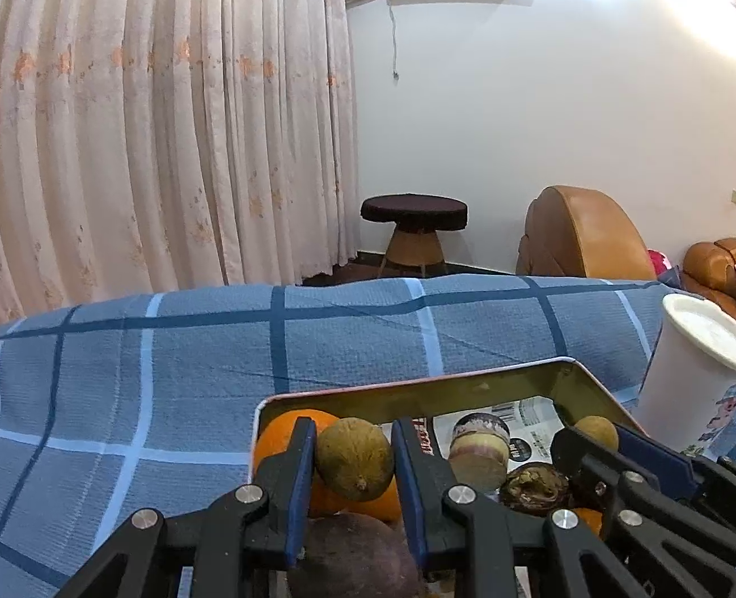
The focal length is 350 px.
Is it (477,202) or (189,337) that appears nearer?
(189,337)

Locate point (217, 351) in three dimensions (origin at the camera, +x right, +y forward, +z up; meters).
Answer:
(-0.105, 0.227, -0.035)

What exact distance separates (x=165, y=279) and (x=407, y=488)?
129.9cm

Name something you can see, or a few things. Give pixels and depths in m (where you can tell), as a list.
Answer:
- metal tin tray (415, 390): 0.188 m
- tall white lidded cup (699, 379)
- small green-brown fruit (354, 458): 0.097 m
- large orange (279, 433): 0.127 m
- round stool (413, 226): 1.928 m

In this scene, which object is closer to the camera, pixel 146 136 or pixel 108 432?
pixel 108 432

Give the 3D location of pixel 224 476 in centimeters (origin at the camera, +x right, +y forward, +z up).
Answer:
(-8.3, 17.1, -10.2)

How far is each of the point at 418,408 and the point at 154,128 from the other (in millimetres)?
1264

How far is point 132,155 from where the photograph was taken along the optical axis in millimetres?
903

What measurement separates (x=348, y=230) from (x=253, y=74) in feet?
4.276

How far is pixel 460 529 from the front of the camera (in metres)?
0.064

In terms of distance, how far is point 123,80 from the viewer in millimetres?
768

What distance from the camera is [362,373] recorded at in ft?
0.737

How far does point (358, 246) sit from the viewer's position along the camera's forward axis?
2.596 meters

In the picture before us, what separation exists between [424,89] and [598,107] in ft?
3.813

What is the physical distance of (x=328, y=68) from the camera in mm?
1817

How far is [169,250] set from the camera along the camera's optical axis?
1141mm

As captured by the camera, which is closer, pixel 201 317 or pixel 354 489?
pixel 354 489

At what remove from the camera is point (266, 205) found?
1.581m
